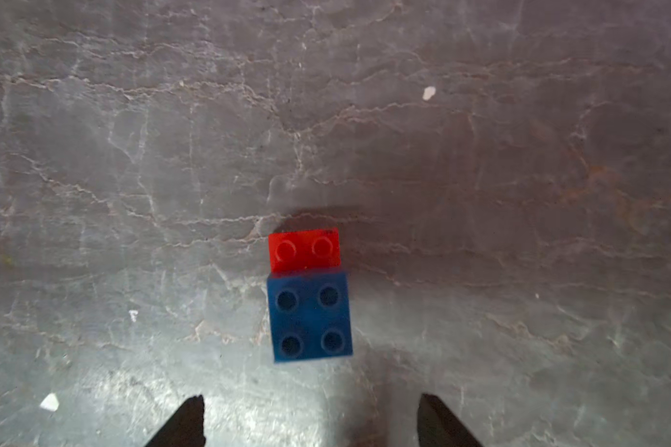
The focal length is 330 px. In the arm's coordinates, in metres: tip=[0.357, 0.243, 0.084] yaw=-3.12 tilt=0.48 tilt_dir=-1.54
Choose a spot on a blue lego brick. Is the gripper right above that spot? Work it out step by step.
Blue lego brick: pixel (308, 296)
Spot straight below the gripper: (309, 342)
Gap right in the picture ≈ 0.000 m
Gap up in the picture ≈ 0.029 m
Picture right, in the arm's axes = (cos(yaw), sin(yaw)) = (cos(-3.12), sin(-3.12)) = (-1.000, -0.022)
Picture up, in the arm's axes = (-sin(yaw), cos(yaw)) = (0.022, -1.000)
Move = gap right · picture right + gap up · picture up = 0.000 · (-1.000, -0.022) + 0.029 · (0.022, -1.000) = (0.001, -0.029) m
New position = tip + move = (0.357, 0.243) + (0.001, -0.029) = (0.358, 0.214) m
Distance to move = √(0.001² + (-0.029)²) = 0.029 m
Lined up (within 0.02 m)? 0.029 ≥ 0.02, so no
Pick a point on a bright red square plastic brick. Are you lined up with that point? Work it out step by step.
Bright red square plastic brick: pixel (301, 250)
Spot straight below the gripper: (309, 342)
Gap right in the picture ≈ -0.004 m
Gap up in the picture ≈ 0.045 m
Picture right, in the arm's axes = (cos(yaw), sin(yaw)) = (cos(-3.12), sin(-3.12)) = (-1.000, -0.022)
Picture up, in the arm's axes = (-sin(yaw), cos(yaw)) = (0.022, -1.000)
Move = gap right · picture right + gap up · picture up = -0.004 · (-1.000, -0.022) + 0.045 · (0.022, -1.000) = (0.005, -0.045) m
New position = tip + move = (0.357, 0.243) + (0.005, -0.045) = (0.362, 0.198) m
Distance to move = √(0.005² + (-0.045)²) = 0.045 m
Lined up (within 0.02 m)? 0.045 ≥ 0.02, so no
